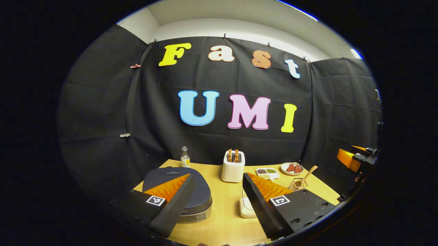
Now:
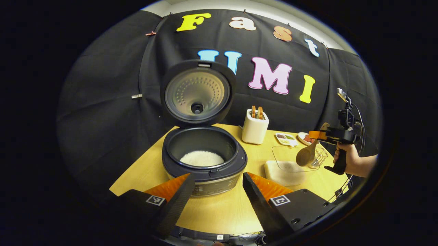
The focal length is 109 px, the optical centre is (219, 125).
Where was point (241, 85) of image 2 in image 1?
[221, 127]
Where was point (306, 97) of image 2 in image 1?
[288, 127]
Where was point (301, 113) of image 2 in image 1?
[283, 143]
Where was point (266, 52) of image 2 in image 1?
[244, 86]
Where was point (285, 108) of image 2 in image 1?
[266, 142]
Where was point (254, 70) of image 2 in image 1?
[232, 109]
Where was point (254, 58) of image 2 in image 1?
[231, 96]
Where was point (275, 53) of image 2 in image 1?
[254, 85]
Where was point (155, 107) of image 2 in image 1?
[142, 146]
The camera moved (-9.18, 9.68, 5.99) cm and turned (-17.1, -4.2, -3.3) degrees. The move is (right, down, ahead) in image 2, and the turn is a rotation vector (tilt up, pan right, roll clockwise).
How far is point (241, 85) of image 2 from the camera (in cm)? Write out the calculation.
Same point in image 1: (221, 127)
Lens distortion: too large to triangulate
Depth by eye ≈ 76.3 cm
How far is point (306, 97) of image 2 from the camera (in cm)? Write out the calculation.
Same point in image 1: (288, 127)
Lens distortion: too large to triangulate
Depth by eye ≈ 73.8 cm
